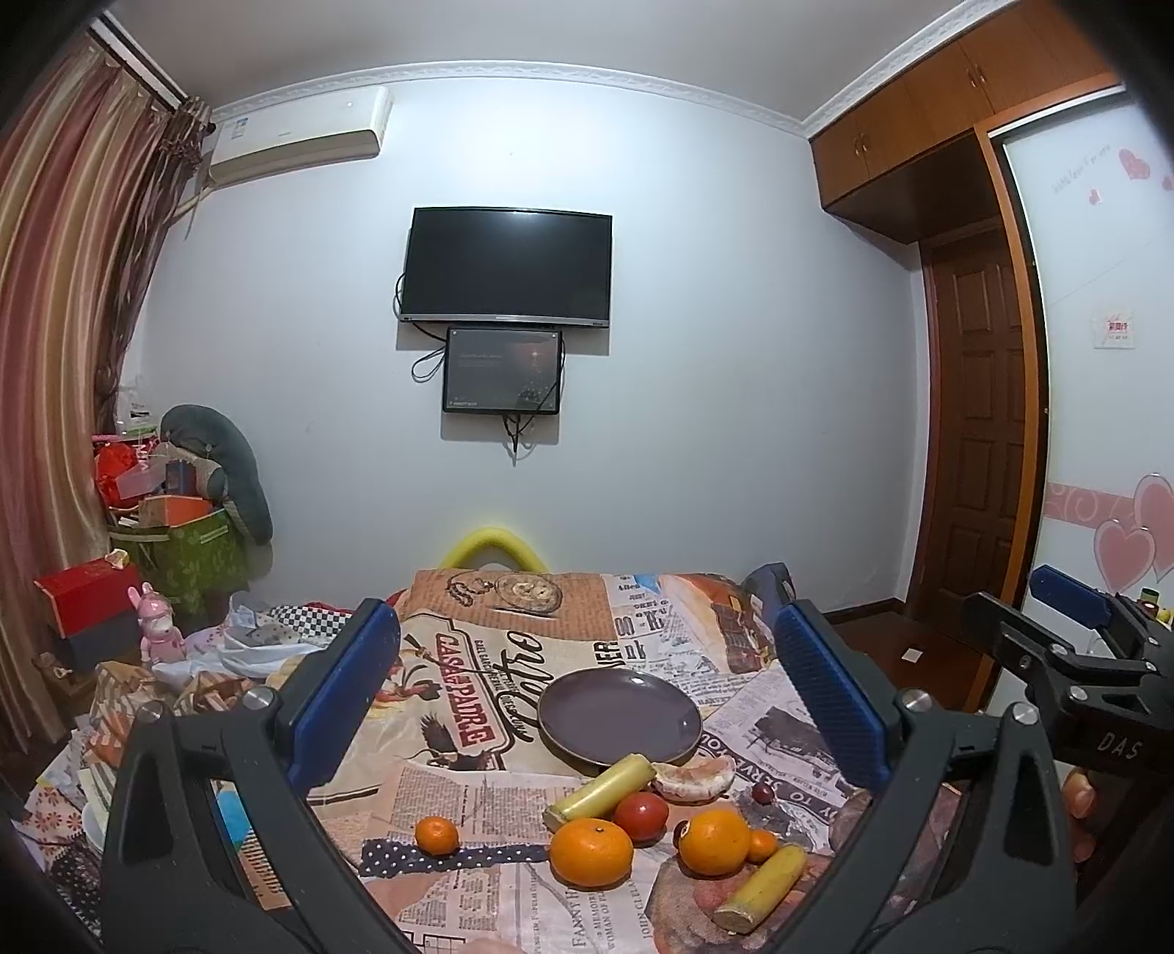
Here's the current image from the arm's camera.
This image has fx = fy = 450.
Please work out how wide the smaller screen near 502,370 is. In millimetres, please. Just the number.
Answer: 394
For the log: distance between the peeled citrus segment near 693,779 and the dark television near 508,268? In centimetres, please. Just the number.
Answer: 149.8
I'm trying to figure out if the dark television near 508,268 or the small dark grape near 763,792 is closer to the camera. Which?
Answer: small dark grape
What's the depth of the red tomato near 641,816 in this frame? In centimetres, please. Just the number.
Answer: 30.0
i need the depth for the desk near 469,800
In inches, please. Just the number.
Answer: 13.2
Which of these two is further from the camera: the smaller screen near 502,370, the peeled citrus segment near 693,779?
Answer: smaller screen
